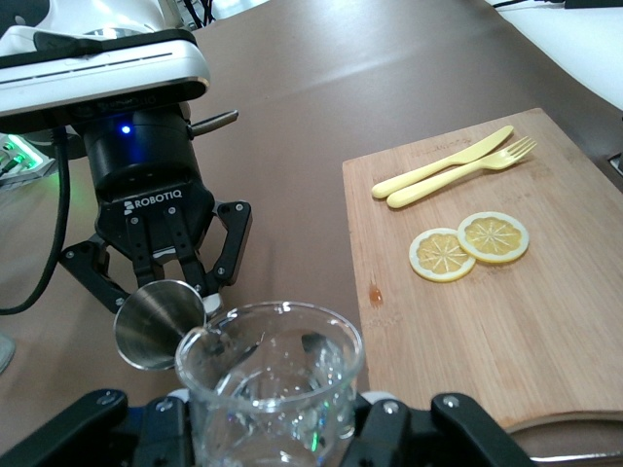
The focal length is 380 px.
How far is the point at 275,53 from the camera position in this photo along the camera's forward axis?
899mm

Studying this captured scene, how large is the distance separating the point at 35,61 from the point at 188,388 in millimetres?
223

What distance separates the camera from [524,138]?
0.39 meters

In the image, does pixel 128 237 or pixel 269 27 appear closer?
pixel 128 237

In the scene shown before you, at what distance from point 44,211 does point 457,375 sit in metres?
0.78

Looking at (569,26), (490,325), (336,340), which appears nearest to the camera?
(336,340)

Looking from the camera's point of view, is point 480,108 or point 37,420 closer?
point 37,420

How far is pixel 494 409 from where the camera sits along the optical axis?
244 millimetres

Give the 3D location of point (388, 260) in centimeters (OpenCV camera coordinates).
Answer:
(7.0, 2.3, 35.3)

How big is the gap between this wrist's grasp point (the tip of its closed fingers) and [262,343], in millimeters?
17

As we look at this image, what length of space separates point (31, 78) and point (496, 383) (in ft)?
1.15

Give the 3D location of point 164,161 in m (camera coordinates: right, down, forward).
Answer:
(-0.106, -0.052, 0.265)

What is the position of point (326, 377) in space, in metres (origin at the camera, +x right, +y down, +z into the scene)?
(0.005, 0.052, 0.138)

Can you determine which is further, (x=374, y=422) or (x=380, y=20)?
(x=380, y=20)

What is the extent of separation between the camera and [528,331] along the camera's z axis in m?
0.27

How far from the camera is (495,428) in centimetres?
9.5

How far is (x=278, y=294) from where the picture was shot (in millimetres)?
392

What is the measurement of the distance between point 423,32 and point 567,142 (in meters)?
0.44

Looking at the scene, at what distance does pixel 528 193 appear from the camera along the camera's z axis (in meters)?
0.35

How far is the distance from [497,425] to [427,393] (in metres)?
0.18

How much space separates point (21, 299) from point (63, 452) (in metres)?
0.58

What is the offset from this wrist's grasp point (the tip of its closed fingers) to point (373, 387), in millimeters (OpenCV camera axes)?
(55, 53, 114)

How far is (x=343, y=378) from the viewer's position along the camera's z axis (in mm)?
122

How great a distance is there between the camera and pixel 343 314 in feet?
1.15

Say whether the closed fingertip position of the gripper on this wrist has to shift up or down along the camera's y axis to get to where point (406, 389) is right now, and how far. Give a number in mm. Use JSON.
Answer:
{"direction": "down", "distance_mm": 52}

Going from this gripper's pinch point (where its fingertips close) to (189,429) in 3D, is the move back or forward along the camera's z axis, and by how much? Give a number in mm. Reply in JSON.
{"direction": "back", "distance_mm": 64}

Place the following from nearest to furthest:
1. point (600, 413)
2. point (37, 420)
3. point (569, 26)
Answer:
point (600, 413), point (37, 420), point (569, 26)
